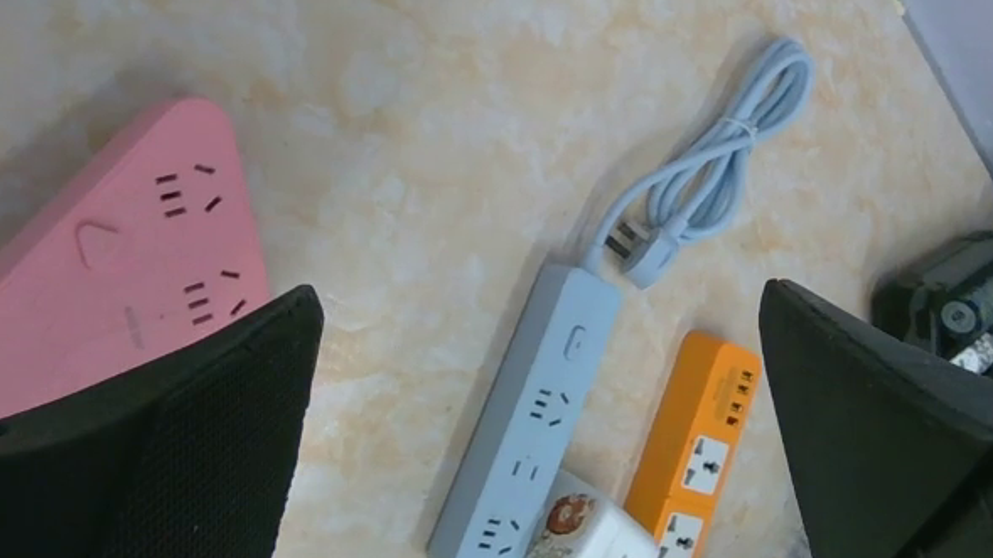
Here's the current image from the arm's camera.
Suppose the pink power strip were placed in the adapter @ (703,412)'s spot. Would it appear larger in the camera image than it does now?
No.
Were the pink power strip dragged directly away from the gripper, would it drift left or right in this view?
Left.
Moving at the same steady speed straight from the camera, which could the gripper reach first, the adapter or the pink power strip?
The pink power strip.
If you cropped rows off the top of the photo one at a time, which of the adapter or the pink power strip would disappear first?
The pink power strip.
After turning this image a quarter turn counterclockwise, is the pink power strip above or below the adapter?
Below.
